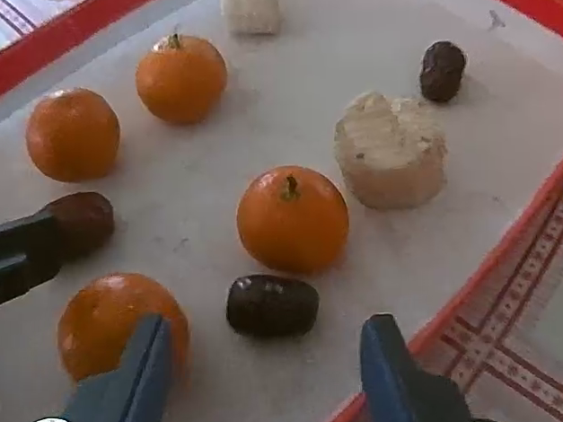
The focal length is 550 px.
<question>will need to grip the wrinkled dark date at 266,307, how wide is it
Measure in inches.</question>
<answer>approximately 0.7in</answer>
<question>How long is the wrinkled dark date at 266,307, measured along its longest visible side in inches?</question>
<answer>approximately 1.0in</answer>
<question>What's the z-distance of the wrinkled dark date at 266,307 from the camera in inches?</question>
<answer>approximately 6.0in</answer>
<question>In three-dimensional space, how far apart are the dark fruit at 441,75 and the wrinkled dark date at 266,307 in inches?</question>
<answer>approximately 4.5in</answer>
